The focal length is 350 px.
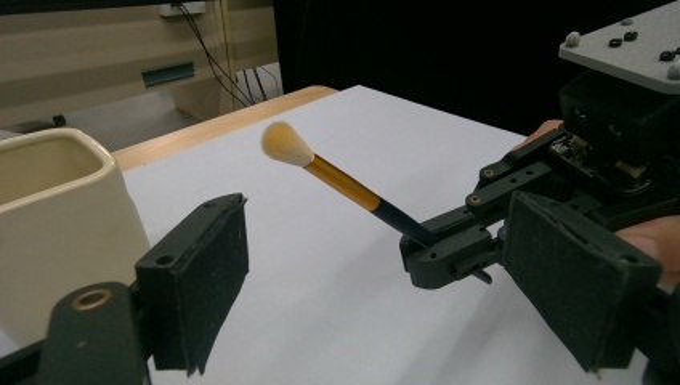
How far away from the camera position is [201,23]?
1.398 metres

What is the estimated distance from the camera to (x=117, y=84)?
1272 mm

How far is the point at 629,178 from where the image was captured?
156 mm

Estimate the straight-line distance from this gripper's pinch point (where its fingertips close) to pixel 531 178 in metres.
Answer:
0.113

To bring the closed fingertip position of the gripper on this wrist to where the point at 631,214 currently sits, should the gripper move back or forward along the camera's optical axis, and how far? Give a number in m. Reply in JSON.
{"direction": "forward", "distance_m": 0.034}

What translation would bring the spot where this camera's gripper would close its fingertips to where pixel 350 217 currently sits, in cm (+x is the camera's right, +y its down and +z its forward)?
(0.0, 1.6, 22.0)

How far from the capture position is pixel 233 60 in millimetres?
1582

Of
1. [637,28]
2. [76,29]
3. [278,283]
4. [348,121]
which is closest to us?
[637,28]

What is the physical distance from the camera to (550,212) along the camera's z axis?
3.18 inches

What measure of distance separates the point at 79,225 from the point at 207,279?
158mm

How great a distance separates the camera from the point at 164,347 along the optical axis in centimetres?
6.5

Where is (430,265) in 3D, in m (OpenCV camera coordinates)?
(0.041, 0.033, 0.160)

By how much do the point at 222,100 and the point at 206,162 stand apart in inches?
55.95

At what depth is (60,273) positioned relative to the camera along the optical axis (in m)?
0.188

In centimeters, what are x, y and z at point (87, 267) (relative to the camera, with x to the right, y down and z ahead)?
(-14.5, 4.3, 19.8)

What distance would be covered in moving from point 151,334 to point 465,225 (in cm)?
14.8

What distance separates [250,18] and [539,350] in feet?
5.533

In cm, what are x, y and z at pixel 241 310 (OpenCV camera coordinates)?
(-7.0, 8.3, 24.5)

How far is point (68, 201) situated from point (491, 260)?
21.3 cm

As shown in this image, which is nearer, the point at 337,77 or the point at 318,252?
the point at 318,252

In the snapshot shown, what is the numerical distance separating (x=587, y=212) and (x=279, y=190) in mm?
275

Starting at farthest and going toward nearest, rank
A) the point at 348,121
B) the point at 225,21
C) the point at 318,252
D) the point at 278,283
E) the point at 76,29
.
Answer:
the point at 225,21 → the point at 76,29 → the point at 348,121 → the point at 318,252 → the point at 278,283

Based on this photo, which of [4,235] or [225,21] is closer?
[4,235]

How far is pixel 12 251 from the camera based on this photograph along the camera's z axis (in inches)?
6.55

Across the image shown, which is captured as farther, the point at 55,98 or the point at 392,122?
the point at 55,98

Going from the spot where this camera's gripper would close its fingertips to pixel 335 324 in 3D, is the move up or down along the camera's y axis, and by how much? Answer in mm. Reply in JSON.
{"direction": "down", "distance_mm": 83}

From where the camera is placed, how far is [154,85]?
1.372m
